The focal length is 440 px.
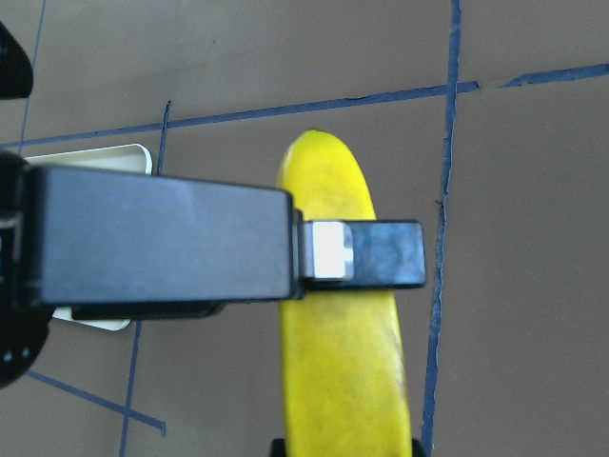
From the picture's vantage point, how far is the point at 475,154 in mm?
399

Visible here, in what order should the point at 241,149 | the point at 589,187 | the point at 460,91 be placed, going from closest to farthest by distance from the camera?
the point at 589,187 < the point at 460,91 < the point at 241,149

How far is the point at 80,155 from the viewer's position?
28.32 inches

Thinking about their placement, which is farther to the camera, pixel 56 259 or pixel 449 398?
pixel 449 398

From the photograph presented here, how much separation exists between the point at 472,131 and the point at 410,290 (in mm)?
157

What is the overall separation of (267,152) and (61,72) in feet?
1.695

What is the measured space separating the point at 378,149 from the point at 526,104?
0.139m

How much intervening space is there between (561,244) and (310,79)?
0.312 m

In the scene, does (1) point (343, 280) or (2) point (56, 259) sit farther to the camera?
(1) point (343, 280)

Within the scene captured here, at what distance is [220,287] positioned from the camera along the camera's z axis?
0.101 metres

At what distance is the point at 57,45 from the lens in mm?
815

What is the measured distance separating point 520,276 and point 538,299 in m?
0.022

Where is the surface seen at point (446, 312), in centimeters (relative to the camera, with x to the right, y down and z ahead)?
(12.6, 7.7, 39.4)

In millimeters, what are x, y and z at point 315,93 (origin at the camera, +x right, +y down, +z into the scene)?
(11, -152, 500)

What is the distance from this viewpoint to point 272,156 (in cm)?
52.0

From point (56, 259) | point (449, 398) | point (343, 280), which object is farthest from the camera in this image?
point (449, 398)

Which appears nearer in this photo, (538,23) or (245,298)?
(245,298)

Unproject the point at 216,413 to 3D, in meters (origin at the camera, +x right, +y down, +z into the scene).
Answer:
(-0.104, 0.217, 0.511)

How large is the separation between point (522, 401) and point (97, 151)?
25.94 inches

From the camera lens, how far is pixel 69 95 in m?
0.769

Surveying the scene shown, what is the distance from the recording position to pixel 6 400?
0.743m

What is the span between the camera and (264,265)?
10.7 centimetres

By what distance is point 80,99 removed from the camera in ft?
2.463
